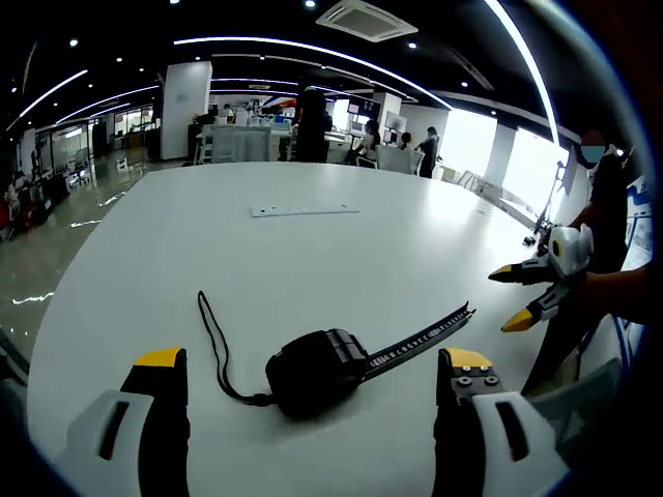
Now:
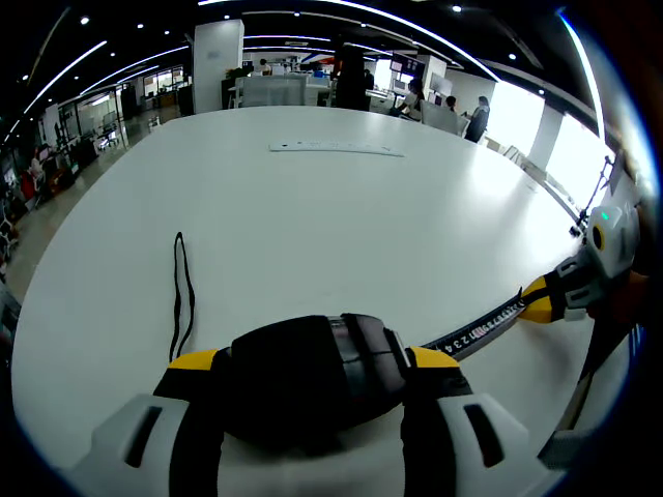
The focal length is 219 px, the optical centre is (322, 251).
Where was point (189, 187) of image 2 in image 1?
[192, 251]
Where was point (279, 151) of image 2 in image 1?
[258, 217]
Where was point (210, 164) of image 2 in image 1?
[204, 228]
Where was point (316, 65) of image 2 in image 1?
[277, 109]
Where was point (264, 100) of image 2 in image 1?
[230, 148]
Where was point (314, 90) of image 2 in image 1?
[276, 137]
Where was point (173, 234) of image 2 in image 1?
[193, 292]
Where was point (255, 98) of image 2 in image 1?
[221, 147]
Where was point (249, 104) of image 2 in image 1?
[217, 154]
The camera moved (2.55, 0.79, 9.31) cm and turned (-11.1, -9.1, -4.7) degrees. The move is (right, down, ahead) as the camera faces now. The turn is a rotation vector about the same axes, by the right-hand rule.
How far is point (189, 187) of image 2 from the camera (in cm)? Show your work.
Match in image 1: (192, 251)
Lens distortion: too large to triangulate
Depth ≈ 26.4 cm
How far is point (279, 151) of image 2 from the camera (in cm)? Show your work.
Match in image 1: (258, 217)
Lens distortion: too large to triangulate
Depth ≈ 37.4 cm
